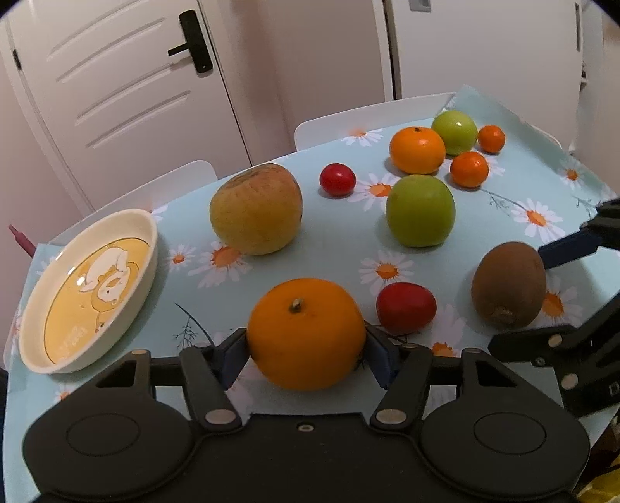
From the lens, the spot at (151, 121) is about 93.2 centimeters away.
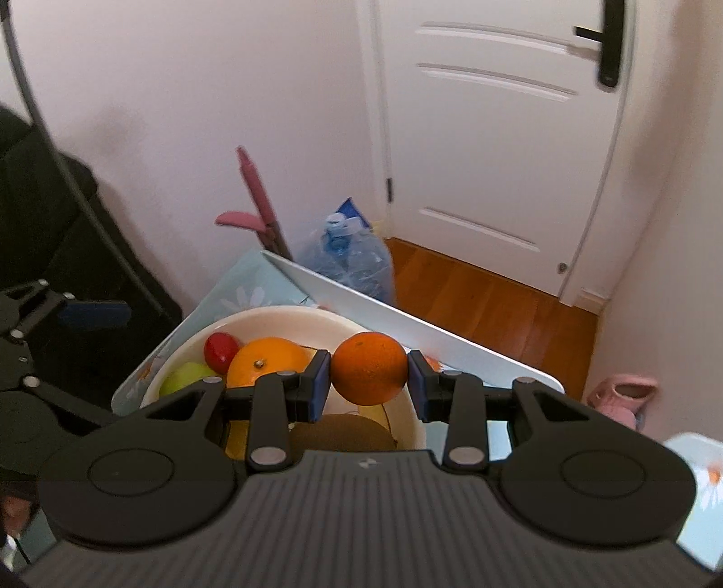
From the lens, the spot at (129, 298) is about 46.9 centimeters away.
